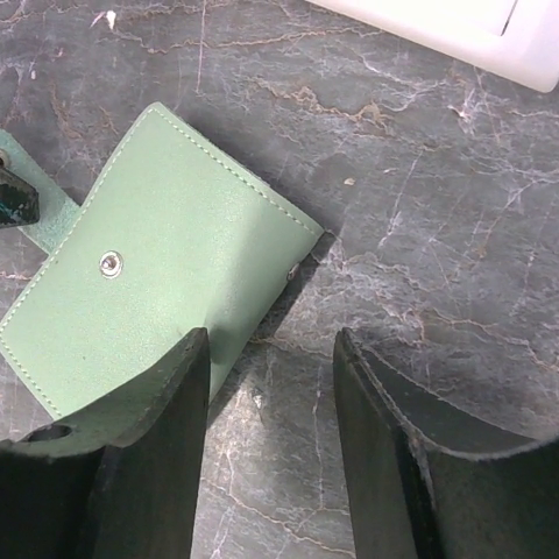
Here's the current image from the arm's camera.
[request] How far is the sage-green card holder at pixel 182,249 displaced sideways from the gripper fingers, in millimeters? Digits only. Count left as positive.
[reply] +28
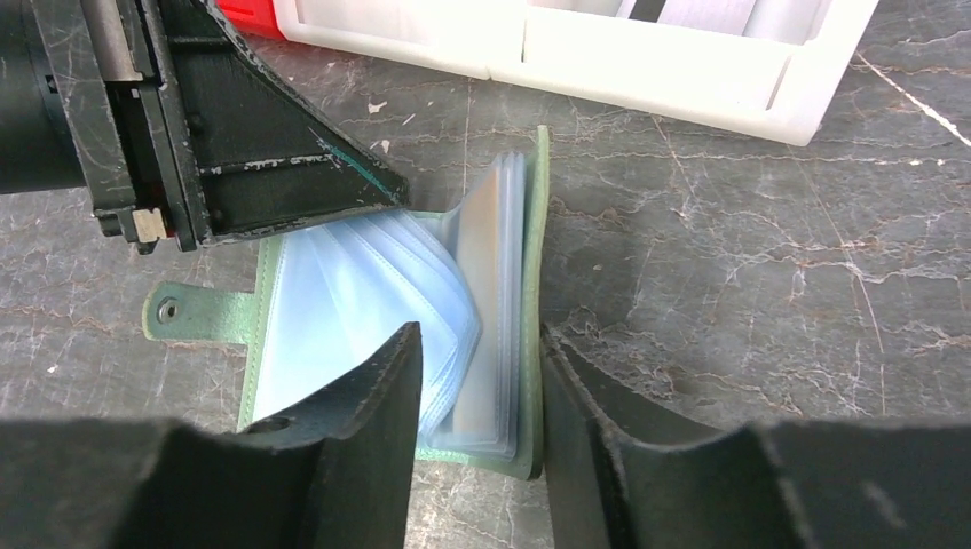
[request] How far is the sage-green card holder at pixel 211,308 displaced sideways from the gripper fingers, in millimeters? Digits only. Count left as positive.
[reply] +120
